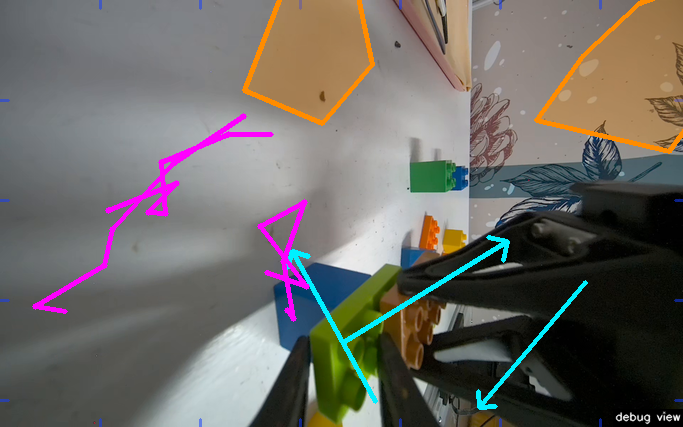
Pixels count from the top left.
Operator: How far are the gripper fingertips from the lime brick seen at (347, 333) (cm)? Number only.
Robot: 1.5
